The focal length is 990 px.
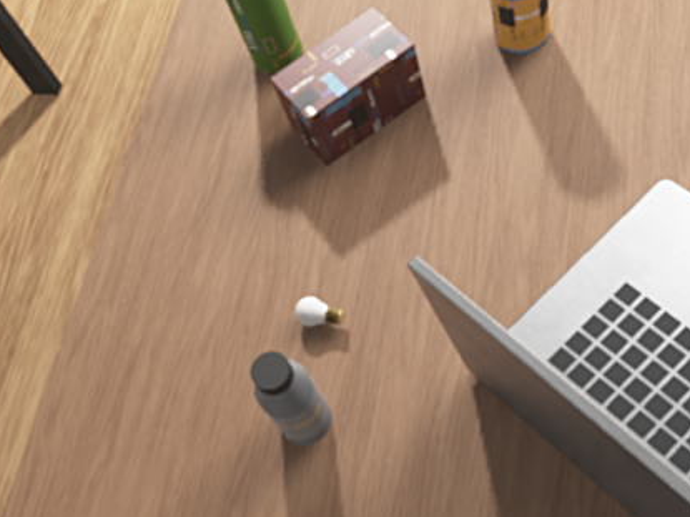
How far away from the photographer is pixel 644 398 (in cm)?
75.3

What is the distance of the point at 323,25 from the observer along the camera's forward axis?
1.017 m

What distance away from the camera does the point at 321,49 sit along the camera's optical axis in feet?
2.953

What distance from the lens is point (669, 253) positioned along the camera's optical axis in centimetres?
80.5

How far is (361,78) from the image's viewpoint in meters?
0.873

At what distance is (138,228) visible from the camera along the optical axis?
3.101ft

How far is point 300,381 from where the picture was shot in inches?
29.01

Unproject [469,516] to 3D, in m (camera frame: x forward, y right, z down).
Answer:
(0.751, 0.094, 0.194)

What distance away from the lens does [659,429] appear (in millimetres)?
740

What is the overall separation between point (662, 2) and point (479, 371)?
0.425 meters

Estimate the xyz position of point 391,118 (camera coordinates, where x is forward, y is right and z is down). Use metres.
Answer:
(0.938, 0.044, -0.133)

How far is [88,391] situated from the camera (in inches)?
34.32

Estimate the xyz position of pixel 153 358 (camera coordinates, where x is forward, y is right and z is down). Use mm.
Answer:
(874, -171, 89)
